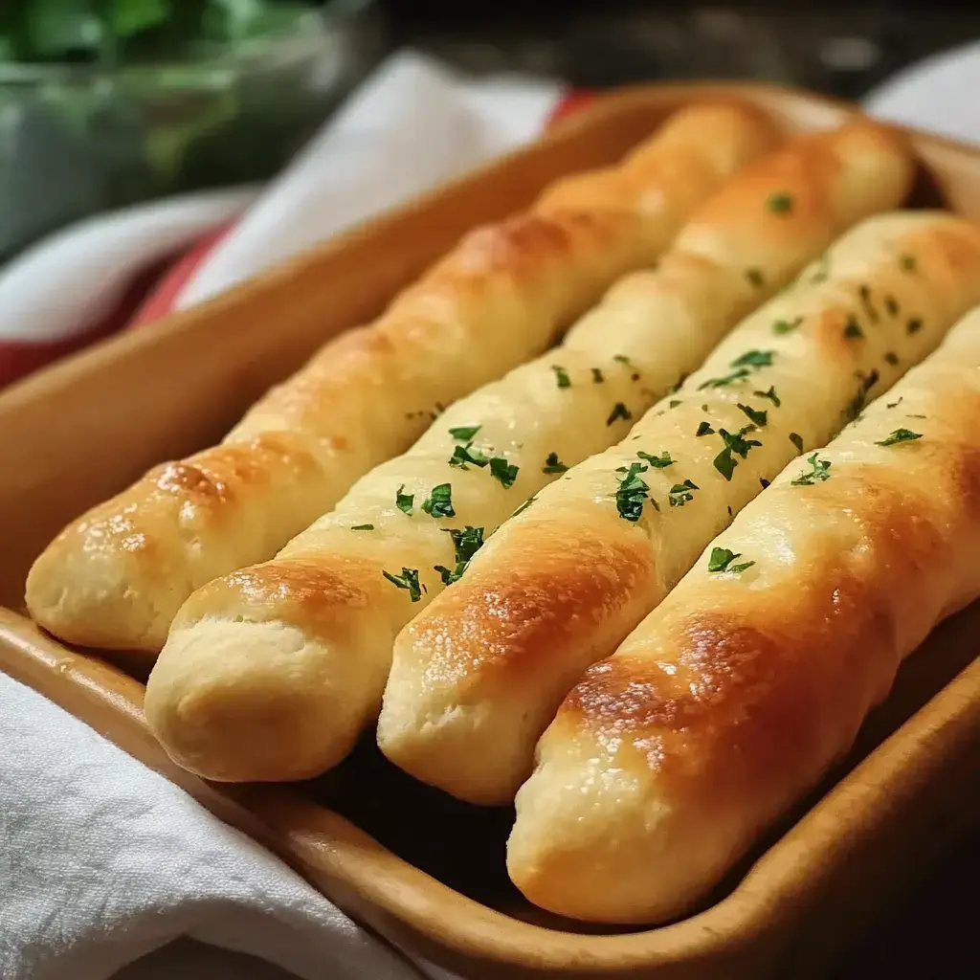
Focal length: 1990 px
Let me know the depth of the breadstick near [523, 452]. 12.1 inches
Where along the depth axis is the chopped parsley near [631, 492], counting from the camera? 11.3 inches
